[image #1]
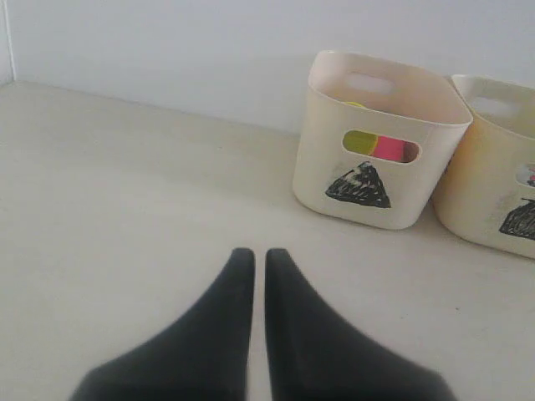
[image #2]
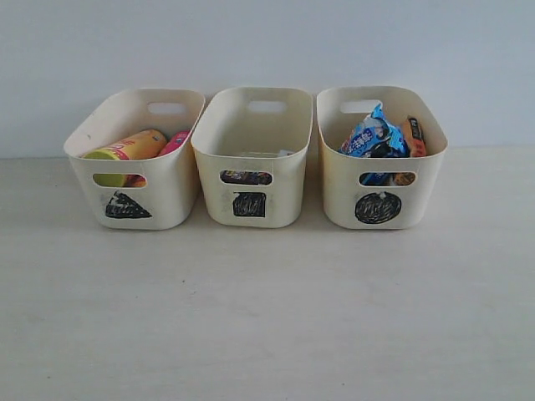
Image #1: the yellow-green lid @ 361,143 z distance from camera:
45 cm
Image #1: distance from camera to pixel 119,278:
36 cm
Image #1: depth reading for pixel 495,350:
36 cm
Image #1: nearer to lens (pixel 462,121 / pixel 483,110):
Pixel 462,121
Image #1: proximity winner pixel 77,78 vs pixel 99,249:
Pixel 99,249
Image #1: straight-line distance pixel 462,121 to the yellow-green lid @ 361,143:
11 cm
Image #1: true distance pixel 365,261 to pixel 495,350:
13 cm
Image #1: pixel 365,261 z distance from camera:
43 cm
